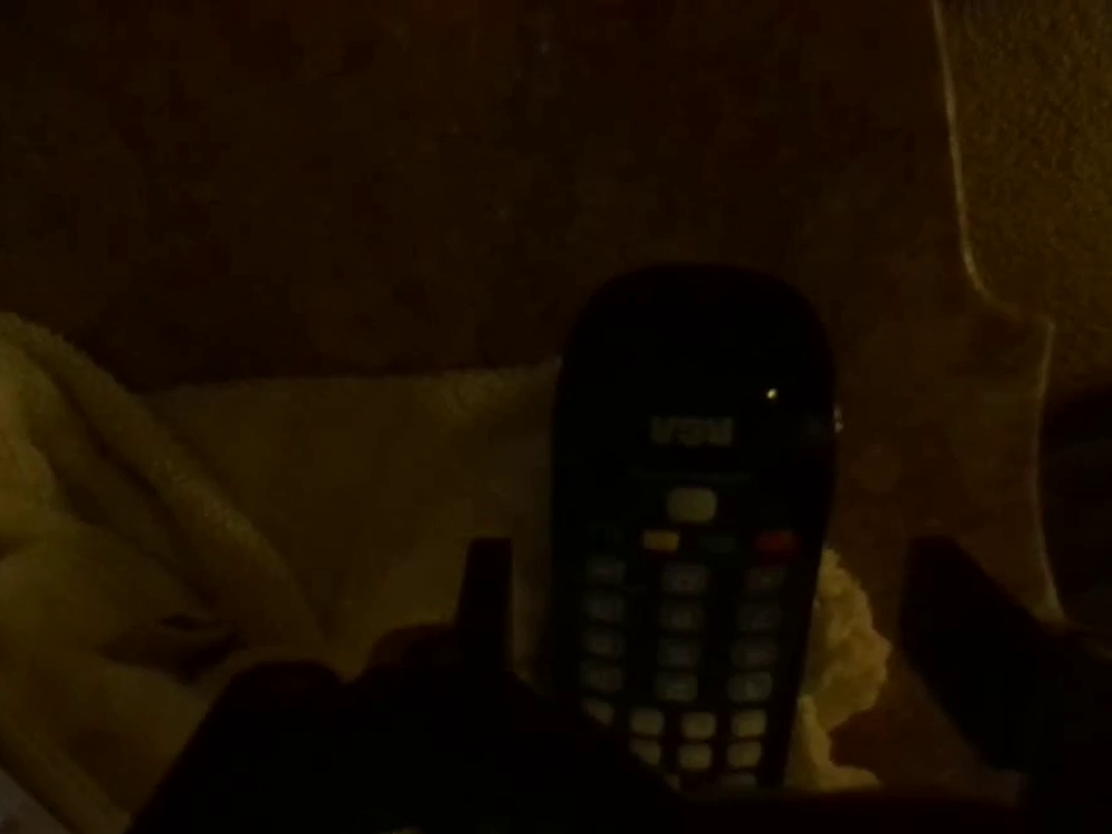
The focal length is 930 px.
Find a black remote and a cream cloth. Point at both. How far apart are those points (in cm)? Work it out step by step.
Black remote: pixel (694, 383), depth ~ 15.3 cm
Cream cloth: pixel (92, 507), depth ~ 19.5 cm
Gap across the image ~ 12.1 cm
Depth gap = 19.5 - 15.3 = 4.2 cm
Total distance = sqrt(gap across the image**2 + depth gap**2) = sqrt(12.1**2 + 4.2**2) = 12.8 cm
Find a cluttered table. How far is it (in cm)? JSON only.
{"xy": [332, 179], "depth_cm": 18.5}
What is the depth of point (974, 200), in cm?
67.7
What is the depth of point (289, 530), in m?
0.190
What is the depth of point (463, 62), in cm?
17.4
